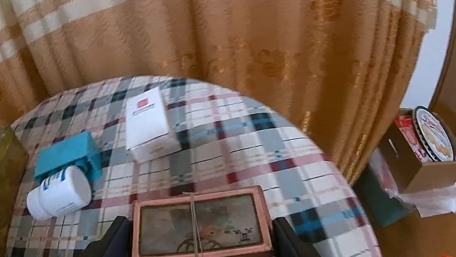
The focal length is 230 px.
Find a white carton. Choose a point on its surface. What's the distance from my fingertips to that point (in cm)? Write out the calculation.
Where the fingertips would meet: pixel (201, 221), depth ~ 12.9 cm
White carton: pixel (149, 126), depth ~ 19.7 cm
Ahead = object depth - fingertip depth = 19.7 - 12.9 = 6.8 cm
Right of the fingertips ~ -4.6 cm
Down from the fingertips ~ -6.6 cm
Total distance = sqrt(ahead**2 + right**2 + down**2) = sqrt(6.8**2 + (-4.6)**2 + (-6.6)**2) = 10.5 cm
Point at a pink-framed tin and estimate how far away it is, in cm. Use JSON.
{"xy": [200, 230], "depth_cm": 10.6}
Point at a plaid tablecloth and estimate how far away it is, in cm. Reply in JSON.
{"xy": [233, 171], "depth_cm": 17.7}
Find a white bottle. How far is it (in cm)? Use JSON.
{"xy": [61, 193], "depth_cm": 15.5}
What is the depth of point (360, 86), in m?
0.39
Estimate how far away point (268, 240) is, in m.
0.10
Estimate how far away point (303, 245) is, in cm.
8.3
